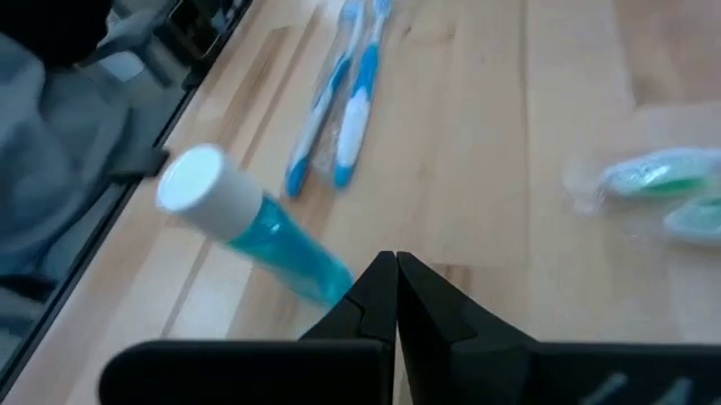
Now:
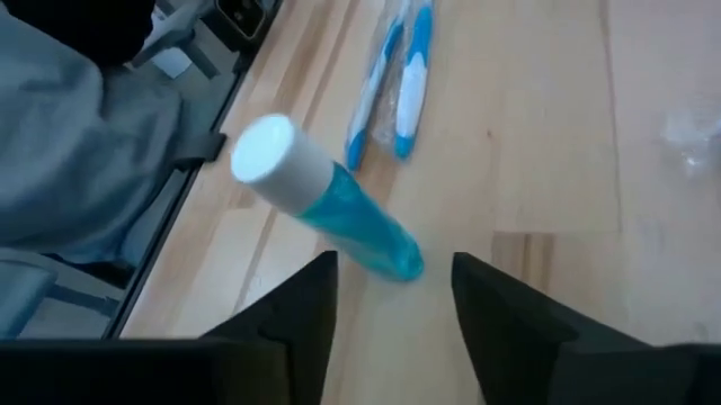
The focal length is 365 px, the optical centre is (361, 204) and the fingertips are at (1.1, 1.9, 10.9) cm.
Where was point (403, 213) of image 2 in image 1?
[337, 241]
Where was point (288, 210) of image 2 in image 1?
[215, 238]
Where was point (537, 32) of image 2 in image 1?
[469, 79]
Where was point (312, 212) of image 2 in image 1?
[239, 240]
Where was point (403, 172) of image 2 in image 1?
[341, 201]
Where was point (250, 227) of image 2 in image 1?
[189, 246]
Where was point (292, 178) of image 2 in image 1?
[217, 209]
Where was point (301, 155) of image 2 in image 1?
[227, 189]
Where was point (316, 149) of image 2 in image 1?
[244, 182]
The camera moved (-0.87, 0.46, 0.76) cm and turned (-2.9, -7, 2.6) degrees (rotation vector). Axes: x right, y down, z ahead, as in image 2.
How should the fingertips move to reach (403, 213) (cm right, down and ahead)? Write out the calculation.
In image 1: (337, 241)
Lens distortion: small
With the camera's turn undone = (337, 241) rotated by (2.9, 7, -2.6) degrees = (383, 222)
Shift in x = 383 - 403 = -20 px
Pixels from centre = 383 - 361 = 22 px
Depth = (focal length · move right - pixels from centre · move ahead) / shift = (365 · (-0.87) - 22 · 0.76) / (-20) = (-317.55 - 16.72) / (-20) = -334.27 / (-20) = 16.7 cm
Right of the camera = (x - centre x) · depth / focal length = (403 - 361) · 16.7 / 365 = 1.9 cm
Down from the camera = (y - centre y) · depth / focal length = (213 - 204) · 16.7 / 365 = 0.4 cm
Offset = (right, down, depth) - fingertips = (1.9, 0.4, 16.7) - (1.1, 1.9, 10.9) = (0.8, -1.5, 5.8) cm
Between the fingers? no
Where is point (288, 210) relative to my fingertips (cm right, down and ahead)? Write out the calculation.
In image 1: (215, 238)
Lens distortion: small
With the camera's turn undone = (215, 238) rotated by (2.9, 7, -2.6) degrees = (266, 224)
Shift in x = 266 - 288 = -22 px
Pixels from centre = 266 - 361 = -95 px
Depth = (focal length · move right - pixels from centre · move ahead) / shift = (365 · (-0.87) - (-95) · 0.76) / (-22) = (-317.55 - (-72.2)) / (-22) = -245.35 / (-22) = 11.2 cm
Right of the camera = (x - centre x) · depth / focal length = (288 - 361) · 11.2 / 365 = -2.2 cm
Down from the camera = (y - centre y) · depth / focal length = (210 - 204) · 11.2 / 365 = 0.2 cm
Offset = (right, down, depth) - fingertips = (-2.2, 0.2, 11.2) - (1.1, 1.9, 10.9) = (-3.3, -1.7, 0.3) cm
Between the fingers? maybe
